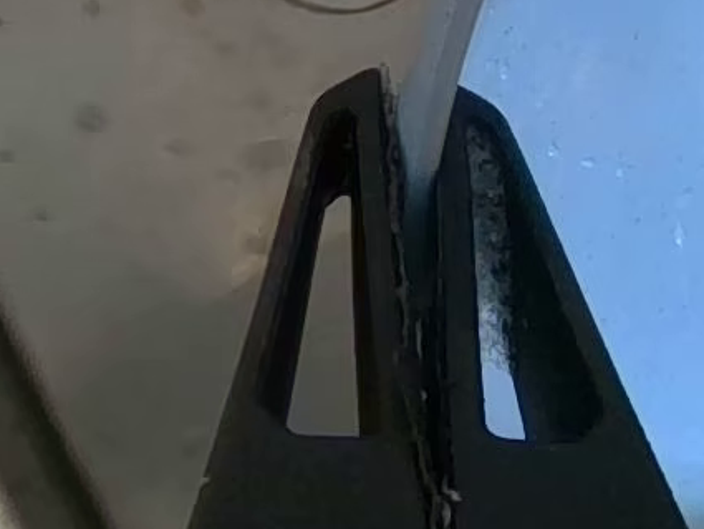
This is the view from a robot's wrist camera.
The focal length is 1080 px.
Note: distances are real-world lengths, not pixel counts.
1. Tell me how far it is between the point at (12, 87) and the point at (65, 118).
28 millimetres
2. please estimate depth for the point at (219, 284)
498 millimetres
3. What's the distance to the point at (12, 87) from the camera position?
479 millimetres
4. is the point at (136, 269) closer than 1000 millimetres to the camera
Answer yes or no.
yes
5. I'm wondering how far the point at (60, 310) is from the point at (199, 264).
66 millimetres
